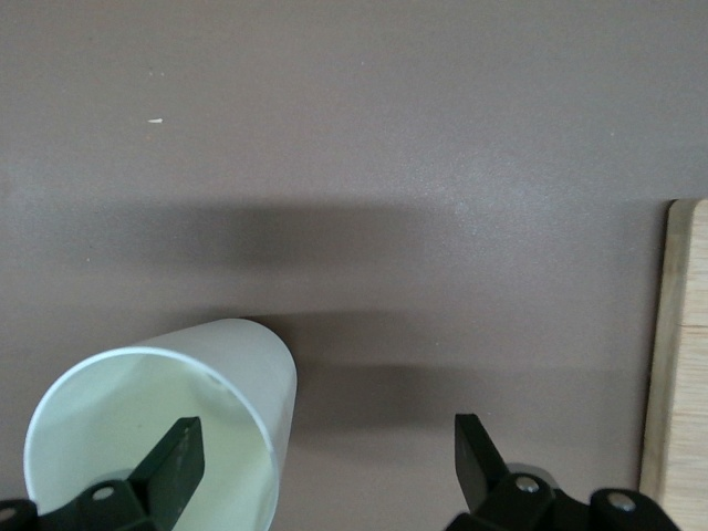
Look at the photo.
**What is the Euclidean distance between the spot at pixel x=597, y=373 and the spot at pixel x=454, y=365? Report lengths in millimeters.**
65 millimetres.

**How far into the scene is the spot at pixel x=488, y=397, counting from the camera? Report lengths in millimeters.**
197 millimetres.

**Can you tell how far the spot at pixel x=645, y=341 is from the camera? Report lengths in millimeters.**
190 millimetres.

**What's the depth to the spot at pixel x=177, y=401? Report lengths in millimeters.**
191 millimetres.

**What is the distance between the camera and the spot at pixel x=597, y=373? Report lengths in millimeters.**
193 millimetres.

